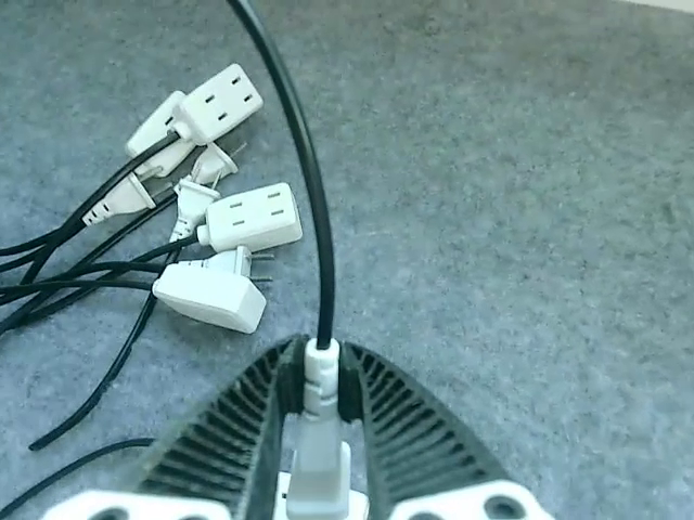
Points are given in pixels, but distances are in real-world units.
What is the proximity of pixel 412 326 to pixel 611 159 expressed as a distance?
0.148 m

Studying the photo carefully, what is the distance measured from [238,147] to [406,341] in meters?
0.165

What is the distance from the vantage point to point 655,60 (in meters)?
0.302

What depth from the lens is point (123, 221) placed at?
0.973ft

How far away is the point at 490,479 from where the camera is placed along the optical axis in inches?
3.23

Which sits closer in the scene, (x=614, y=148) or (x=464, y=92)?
(x=614, y=148)

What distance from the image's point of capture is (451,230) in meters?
0.267

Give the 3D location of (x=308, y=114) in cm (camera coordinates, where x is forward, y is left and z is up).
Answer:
(31.3, 3.2, 9.4)

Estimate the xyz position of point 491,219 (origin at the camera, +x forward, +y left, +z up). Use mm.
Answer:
(268, -73, 22)

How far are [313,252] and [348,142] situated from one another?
0.251ft

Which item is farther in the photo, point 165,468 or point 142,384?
point 142,384

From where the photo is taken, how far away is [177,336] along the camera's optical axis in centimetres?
25.8

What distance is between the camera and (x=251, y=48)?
35.0 centimetres

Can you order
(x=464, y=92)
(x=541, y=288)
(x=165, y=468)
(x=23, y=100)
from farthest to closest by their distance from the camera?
(x=23, y=100), (x=464, y=92), (x=541, y=288), (x=165, y=468)

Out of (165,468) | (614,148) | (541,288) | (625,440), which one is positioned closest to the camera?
(165,468)

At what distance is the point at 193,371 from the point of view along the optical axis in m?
0.248

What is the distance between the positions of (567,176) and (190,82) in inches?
10.01

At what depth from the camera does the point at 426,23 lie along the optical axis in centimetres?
33.8

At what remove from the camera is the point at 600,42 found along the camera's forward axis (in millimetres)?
314

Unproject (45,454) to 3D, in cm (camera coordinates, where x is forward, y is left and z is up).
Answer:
(23.7, 15.2, -9.4)

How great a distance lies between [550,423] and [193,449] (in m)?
0.177

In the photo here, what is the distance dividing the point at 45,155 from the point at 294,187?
176 millimetres
